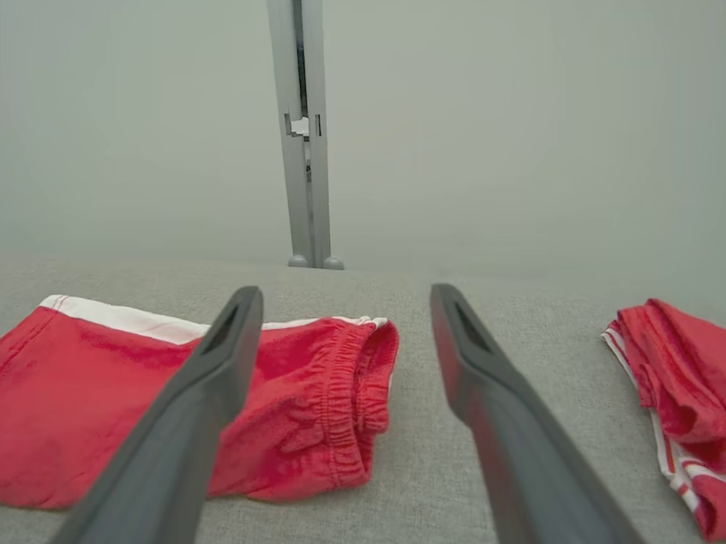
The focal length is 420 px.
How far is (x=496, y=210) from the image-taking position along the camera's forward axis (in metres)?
0.729

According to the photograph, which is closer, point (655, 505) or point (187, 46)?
point (655, 505)

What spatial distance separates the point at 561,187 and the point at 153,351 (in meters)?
0.643

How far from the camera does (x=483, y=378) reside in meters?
0.083

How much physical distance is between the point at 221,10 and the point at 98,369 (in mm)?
586

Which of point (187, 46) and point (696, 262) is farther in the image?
point (696, 262)

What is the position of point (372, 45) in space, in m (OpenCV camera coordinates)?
(0.014, -0.342, 0.632)

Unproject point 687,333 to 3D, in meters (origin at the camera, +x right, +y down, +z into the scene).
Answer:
(0.231, 0.044, 0.315)

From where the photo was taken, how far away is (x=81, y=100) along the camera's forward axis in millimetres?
733

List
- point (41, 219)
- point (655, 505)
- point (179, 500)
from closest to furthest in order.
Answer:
1. point (179, 500)
2. point (655, 505)
3. point (41, 219)

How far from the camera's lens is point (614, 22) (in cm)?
58.3

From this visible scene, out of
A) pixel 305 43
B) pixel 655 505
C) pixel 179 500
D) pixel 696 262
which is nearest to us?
pixel 179 500

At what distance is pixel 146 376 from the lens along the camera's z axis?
301mm

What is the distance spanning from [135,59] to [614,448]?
0.834 meters

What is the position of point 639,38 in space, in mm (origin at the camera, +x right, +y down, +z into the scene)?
(379, -319, 589)

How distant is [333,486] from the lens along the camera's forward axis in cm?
23.3

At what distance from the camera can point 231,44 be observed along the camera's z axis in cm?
65.7

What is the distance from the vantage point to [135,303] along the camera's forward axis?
0.417 m

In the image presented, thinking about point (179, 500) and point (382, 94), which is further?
point (382, 94)

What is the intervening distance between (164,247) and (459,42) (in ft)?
2.208

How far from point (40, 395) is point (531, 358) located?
1.219 feet

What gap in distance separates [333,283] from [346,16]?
422 mm

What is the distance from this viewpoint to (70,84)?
2.362ft
